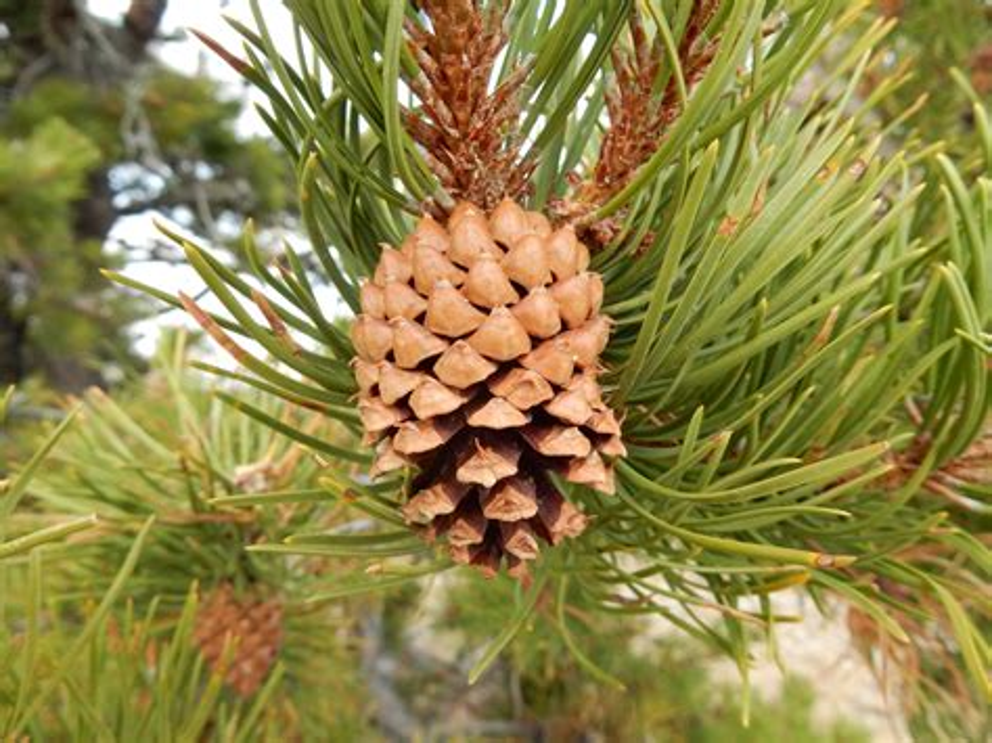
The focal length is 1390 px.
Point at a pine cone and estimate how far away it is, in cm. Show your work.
Position in the image: (486, 379)
Opposite edges: (465, 204), (511, 572)
Span in the image = √((511 - 465)² + (572 - 204)²) = 371 px
True span ≈ 5.2 cm
Depth = focal length × true span / span in the image = 1390 × 5.2 / 371 = 19.5 cm
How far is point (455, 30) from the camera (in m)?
0.19
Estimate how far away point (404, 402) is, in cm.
19.7
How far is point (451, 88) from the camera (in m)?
0.20
